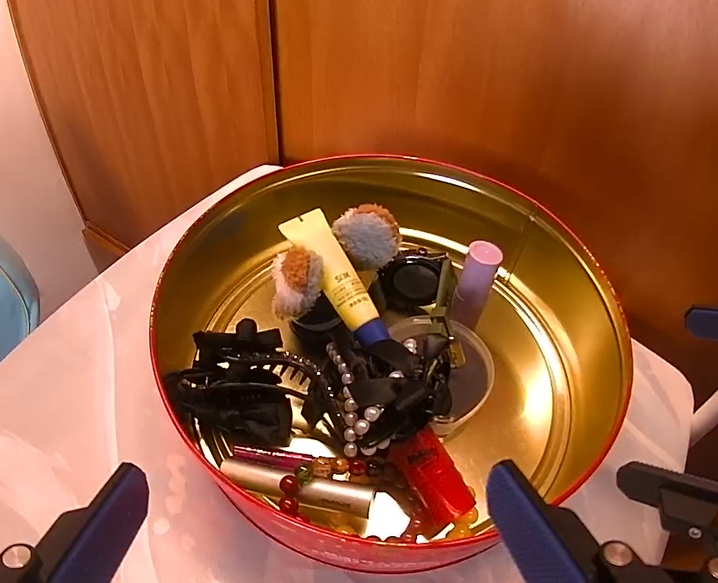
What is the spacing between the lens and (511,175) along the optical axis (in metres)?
0.348

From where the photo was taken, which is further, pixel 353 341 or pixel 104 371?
pixel 104 371

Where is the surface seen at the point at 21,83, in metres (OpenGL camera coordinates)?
(-0.734, 0.518, -0.645)

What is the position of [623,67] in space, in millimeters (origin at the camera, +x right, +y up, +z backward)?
(194, 169, -232)

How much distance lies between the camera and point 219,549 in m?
0.188

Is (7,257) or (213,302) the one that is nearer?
(213,302)

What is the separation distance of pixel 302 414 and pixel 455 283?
13.5cm

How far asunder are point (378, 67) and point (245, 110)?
0.166 m

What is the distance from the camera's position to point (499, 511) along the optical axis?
9.8 cm

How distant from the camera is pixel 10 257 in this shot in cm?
50.6

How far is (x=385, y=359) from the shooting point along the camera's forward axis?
0.214 metres

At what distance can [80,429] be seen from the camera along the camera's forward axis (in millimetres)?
227

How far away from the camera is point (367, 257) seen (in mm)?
254

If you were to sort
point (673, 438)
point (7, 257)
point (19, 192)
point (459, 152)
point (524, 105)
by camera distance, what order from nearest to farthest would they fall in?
1. point (673, 438)
2. point (524, 105)
3. point (459, 152)
4. point (7, 257)
5. point (19, 192)

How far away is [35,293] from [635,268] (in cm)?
83.0

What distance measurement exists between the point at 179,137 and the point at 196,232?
368 millimetres

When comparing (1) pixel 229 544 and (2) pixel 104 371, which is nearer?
(1) pixel 229 544

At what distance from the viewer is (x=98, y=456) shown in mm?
216

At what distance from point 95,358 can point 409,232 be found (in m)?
0.267

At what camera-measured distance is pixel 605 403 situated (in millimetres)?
201

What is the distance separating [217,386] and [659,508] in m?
0.210

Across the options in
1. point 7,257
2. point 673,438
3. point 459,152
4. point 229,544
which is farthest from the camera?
point 7,257

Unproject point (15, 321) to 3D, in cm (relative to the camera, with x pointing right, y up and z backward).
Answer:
(-57.3, -3.0, -53.9)
